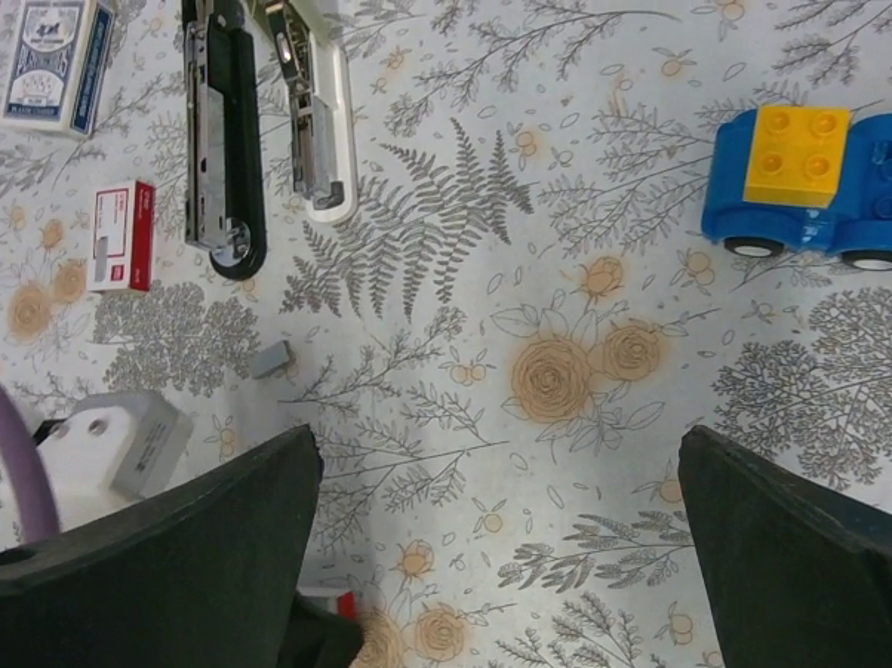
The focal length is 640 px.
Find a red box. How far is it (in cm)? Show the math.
Position in the image: (122, 251)
Edges: (118, 288), (121, 183)
Size in pixels = sqrt((121 - 118)**2 + (288 - 183)**2) = 105 px
True size ~ 6.6 cm
Distance from the camera = focal length * true size / size in pixels = 640 * 6.6 / 105 = 40.2 cm
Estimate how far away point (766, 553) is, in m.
0.100
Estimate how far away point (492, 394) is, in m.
0.327
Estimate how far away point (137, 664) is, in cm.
7.6
